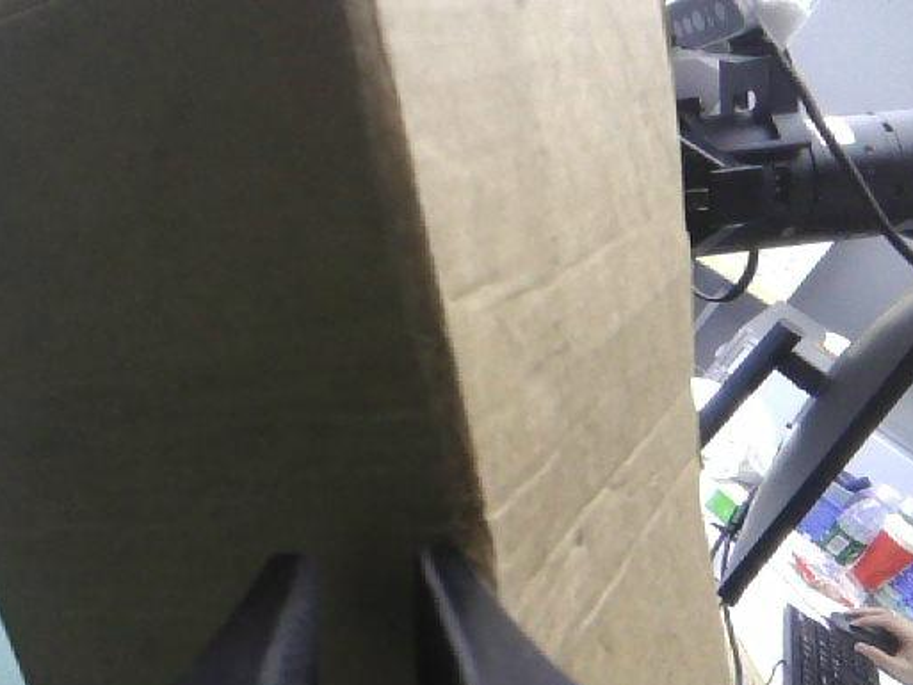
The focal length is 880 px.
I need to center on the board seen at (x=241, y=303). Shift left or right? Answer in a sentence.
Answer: The side of the gripper that the board seen at (x=241, y=303) is on is the left.
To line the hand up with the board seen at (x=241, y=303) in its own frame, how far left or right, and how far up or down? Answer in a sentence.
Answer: The alignment correction needed for the board seen at (x=241, y=303) in the tool frame is 17 mm to the left and 40 mm up.
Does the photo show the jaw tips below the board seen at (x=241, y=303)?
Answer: Yes.
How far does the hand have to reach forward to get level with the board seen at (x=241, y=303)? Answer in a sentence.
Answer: For the fingertips to be even with the board seen at (x=241, y=303), the arm must advance 12 mm.
